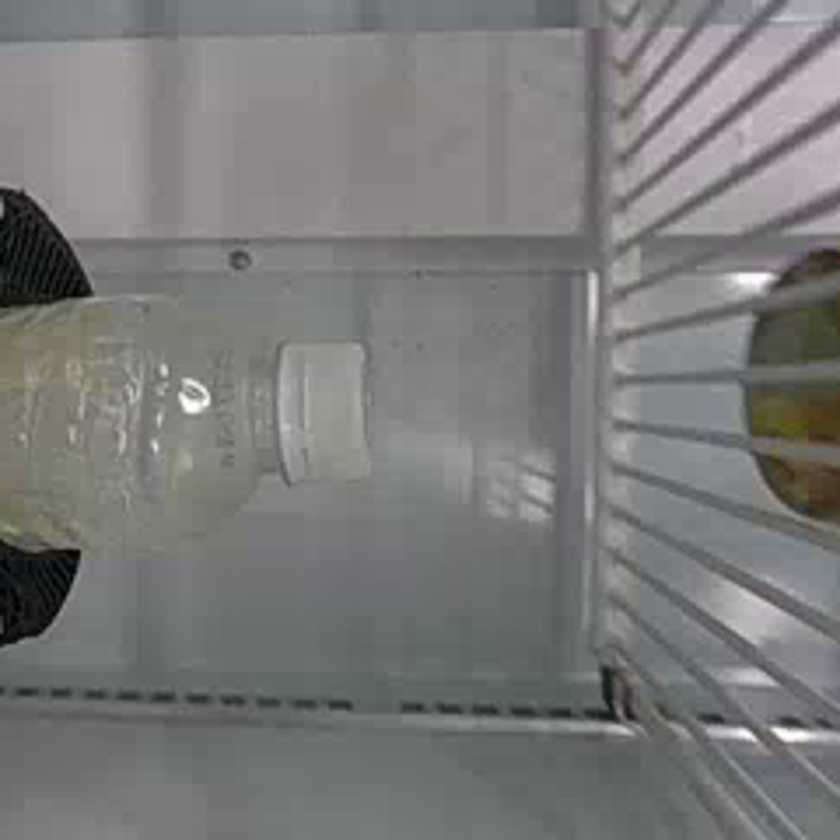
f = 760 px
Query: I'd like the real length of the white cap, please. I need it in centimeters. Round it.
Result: 3 cm.
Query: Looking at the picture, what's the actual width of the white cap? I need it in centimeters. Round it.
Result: 2 cm.
